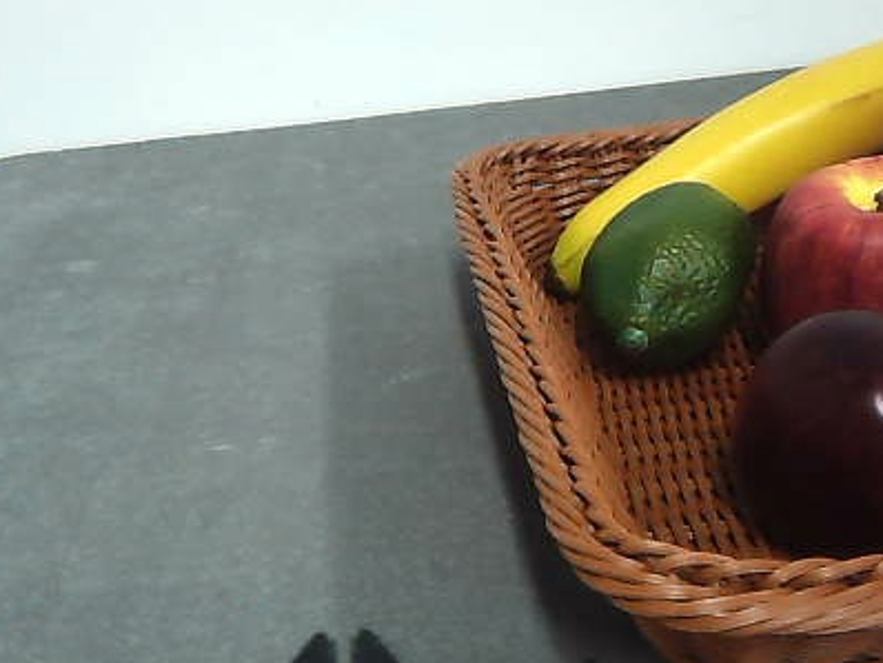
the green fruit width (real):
6.8 cm
